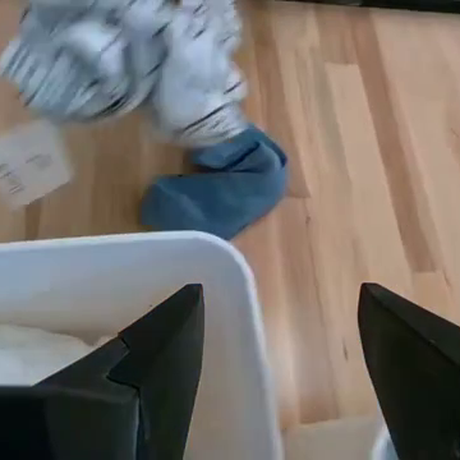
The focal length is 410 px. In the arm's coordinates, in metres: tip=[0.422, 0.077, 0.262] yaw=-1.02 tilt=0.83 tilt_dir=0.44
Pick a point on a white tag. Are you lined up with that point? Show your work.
White tag: pixel (21, 162)
Spot straight below the gripper: (248, 343)
Error right in the picture ≈ -0.190 m
Error up in the picture ≈ 0.200 m
Picture right, in the arm's axes = (cos(yaw), sin(yaw)) = (cos(-1.02), sin(-1.02)) = (0.523, -0.852)
Picture up, in the arm's axes = (-sin(yaw), cos(yaw)) = (0.852, 0.523)
Move = error right × picture right + error up × picture up = -0.190 × (0.523, -0.852) + 0.200 × (0.852, 0.523) = (0.071, 0.266) m
Target = tip + move = (0.422, 0.077) + (0.071, 0.266) = (0.493, 0.343) m
Length of the move = √(0.071² + 0.266²) = 0.275 m
Lined up (within 0.02 m)? 0.275 ≥ 0.02, so no
